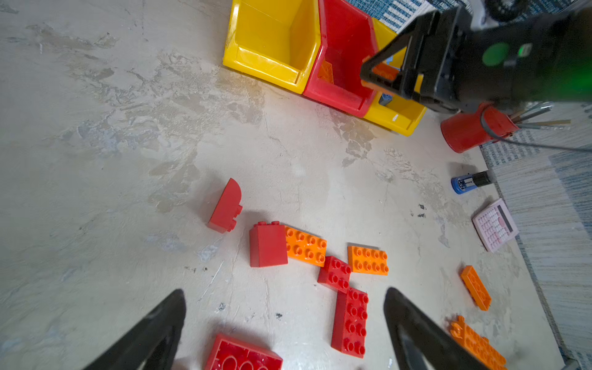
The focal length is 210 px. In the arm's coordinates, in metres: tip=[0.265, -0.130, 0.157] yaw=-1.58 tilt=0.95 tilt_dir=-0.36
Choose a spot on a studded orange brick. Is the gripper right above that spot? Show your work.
Studded orange brick: at (367, 260)
Where the gripper would land: (222, 285)
Error right in the image: about 0.194 m
Error up in the image: about 0.025 m
Image right, in the arm's axes = (cos(yaw), sin(yaw)) = (cos(-1.58), sin(-1.58)) = (-0.009, -1.000)
Image up, in the arm's axes = (-sin(yaw), cos(yaw)) = (1.000, -0.009)
Move = error right * image right + error up * image up = 0.194 * (-0.009, -1.000) + 0.025 * (1.000, -0.009) = (0.023, -0.194) m
Goal = tip + move = (0.265, -0.130) + (0.023, -0.194) = (0.288, -0.324) m
Distance to move = sqrt(0.023^2 + (-0.194)^2) = 0.195 m
Lined up (within 0.02 m)? 0.195 >= 0.02, so no
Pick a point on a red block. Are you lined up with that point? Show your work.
Red block: at (223, 222)
Where the gripper would land: (222, 285)
Error right in the image: about -0.010 m
Error up in the image: about 0.053 m
Image right, in the arm's axes = (cos(yaw), sin(yaw)) = (cos(-1.58), sin(-1.58)) = (-0.009, -1.000)
Image up, in the arm's axes = (-sin(yaw), cos(yaw)) = (1.000, -0.009)
Move = error right * image right + error up * image up = -0.010 * (-0.009, -1.000) + 0.053 * (1.000, -0.009) = (0.053, 0.010) m
Goal = tip + move = (0.265, -0.130) + (0.053, 0.010) = (0.318, -0.120) m
Distance to move = sqrt(0.053^2 + 0.010^2) = 0.054 m
Lined up (within 0.02 m)? 0.054 >= 0.02, so no
